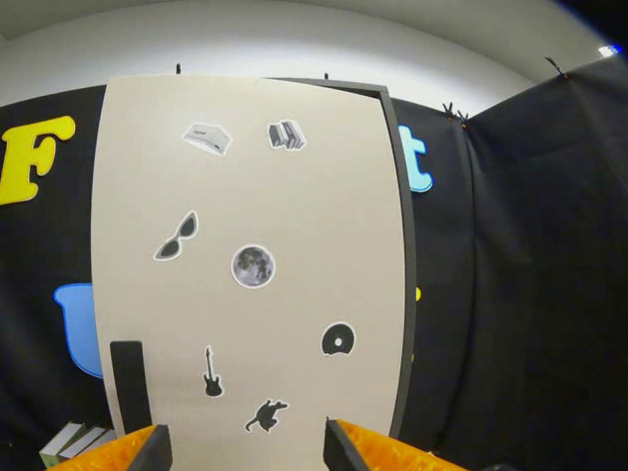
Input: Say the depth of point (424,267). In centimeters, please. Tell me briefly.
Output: From where the picture was taken, point (424,267) is about 111.6 cm away.
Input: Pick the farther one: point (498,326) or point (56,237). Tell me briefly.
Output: Between point (498,326) and point (56,237), the object deeper in the scene is point (498,326).
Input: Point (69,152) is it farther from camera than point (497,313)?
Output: Nope.
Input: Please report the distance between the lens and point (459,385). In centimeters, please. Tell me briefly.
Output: The distance from the camera to point (459,385) is 110.4 cm.
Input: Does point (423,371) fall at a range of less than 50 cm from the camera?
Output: Nope.
